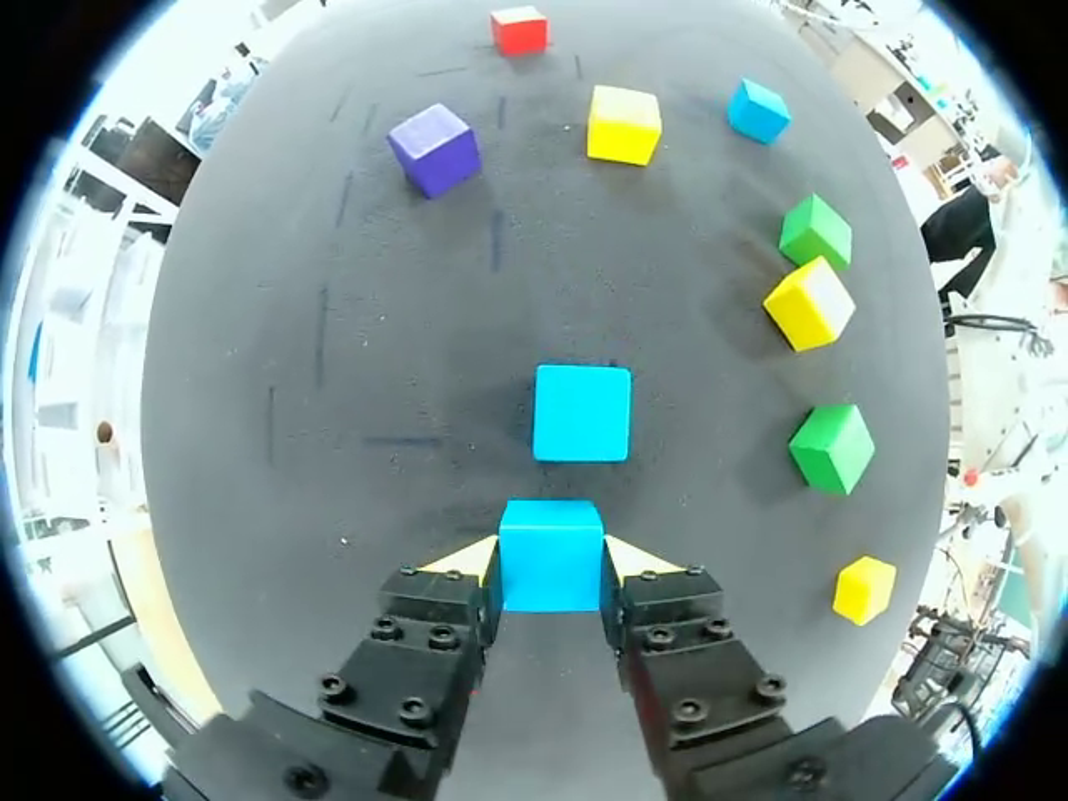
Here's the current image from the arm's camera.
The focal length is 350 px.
1. Taking image rows numbered from the top, is the row of the yellow cube at 624,115 minus the row of the blue cube at 579,401 negative or positive?
negative
2. If some code reports x(the purple cube at 436,146) > x(the green cube at 831,449) for this photo, which way across the image, right or left, does its x-axis run?
left
3. If I drag the purple cube at 436,146 straight away from the green cube at 831,449, which way does it move in the image, left or right?
left
4. Would the blue cube at 579,401 have a smaller row number than the purple cube at 436,146 in an image array where row 0 is the top?
no
